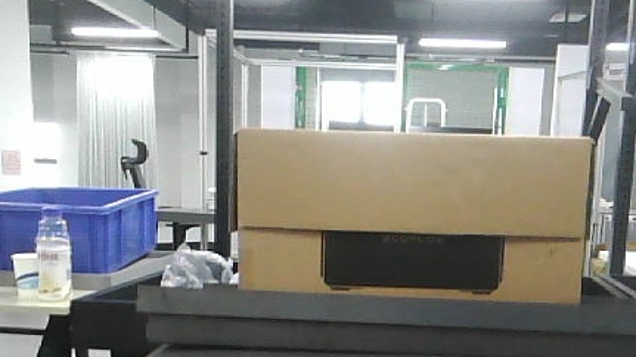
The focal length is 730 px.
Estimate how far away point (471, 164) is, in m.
0.951
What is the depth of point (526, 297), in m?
0.989
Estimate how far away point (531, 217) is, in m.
0.963
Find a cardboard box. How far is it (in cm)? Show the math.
Pixel: (430, 216)
Endpoints: (238, 209), (586, 221)
Apparent size = sqrt((586 - 238)**2 + (221 - 209)**2) = 348 px
Real size ~ 46.6 cm
Distance = focal length * real size / apparent size = 730 * 46.6 / 348 = 97.8 cm
